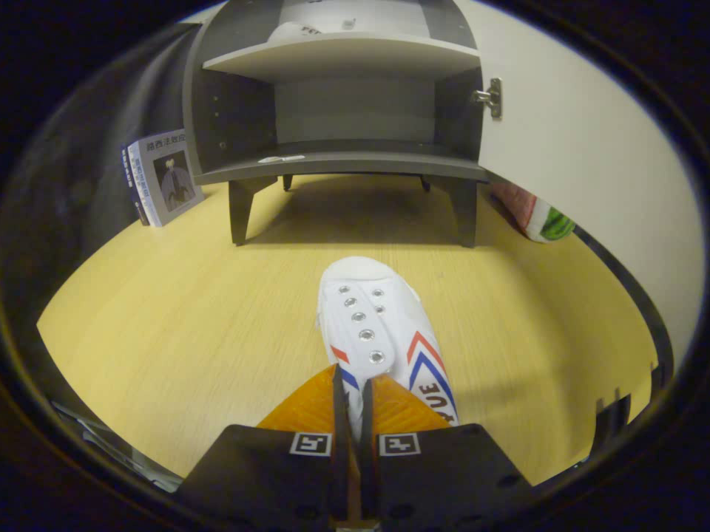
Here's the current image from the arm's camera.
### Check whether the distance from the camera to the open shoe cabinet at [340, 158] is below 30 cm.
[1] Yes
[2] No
1

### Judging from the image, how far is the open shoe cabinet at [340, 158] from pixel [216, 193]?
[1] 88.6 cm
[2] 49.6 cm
2

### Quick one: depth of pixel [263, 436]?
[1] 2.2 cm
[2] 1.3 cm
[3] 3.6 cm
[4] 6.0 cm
4

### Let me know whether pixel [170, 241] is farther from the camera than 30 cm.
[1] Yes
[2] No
1

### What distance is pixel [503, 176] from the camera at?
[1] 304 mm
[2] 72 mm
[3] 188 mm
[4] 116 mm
3

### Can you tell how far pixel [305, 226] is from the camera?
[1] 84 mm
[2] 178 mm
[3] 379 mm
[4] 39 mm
3

